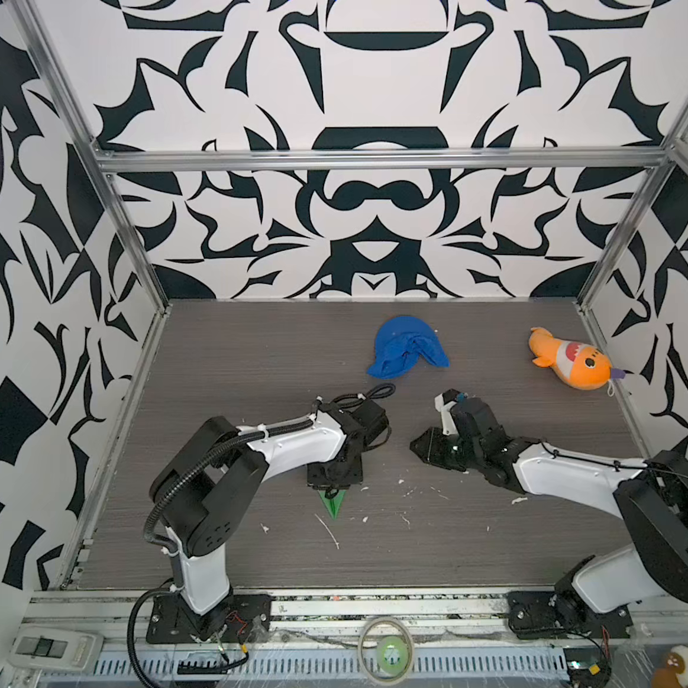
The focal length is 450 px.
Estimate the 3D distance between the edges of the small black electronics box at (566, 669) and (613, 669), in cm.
6.9
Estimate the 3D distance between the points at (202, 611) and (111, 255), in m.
0.803
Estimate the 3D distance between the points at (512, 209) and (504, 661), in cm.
91.8
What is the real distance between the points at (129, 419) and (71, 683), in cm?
50.0
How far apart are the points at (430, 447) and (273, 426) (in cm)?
34.8
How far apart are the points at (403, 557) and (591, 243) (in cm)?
90.5
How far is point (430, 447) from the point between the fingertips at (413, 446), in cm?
10.9
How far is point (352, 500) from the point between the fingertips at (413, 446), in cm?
16.3
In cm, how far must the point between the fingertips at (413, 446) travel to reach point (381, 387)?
17.9
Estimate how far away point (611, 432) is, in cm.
101.3
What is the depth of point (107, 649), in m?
0.733
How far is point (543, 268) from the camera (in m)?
1.212
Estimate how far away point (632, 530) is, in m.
0.476
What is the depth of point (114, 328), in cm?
107.0
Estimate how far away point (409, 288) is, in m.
1.255
